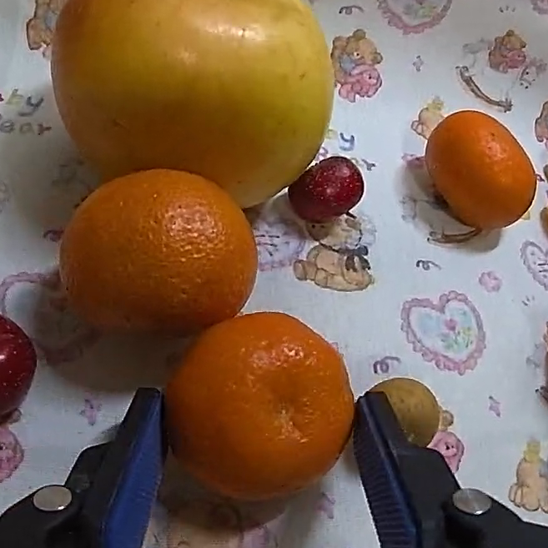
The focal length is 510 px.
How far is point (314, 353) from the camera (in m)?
0.113
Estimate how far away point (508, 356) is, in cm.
17.6
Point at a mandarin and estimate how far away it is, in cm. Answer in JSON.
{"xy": [258, 405], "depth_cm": 10.4}
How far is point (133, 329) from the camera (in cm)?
12.0
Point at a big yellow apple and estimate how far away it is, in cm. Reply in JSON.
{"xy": [193, 71], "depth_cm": 11.9}
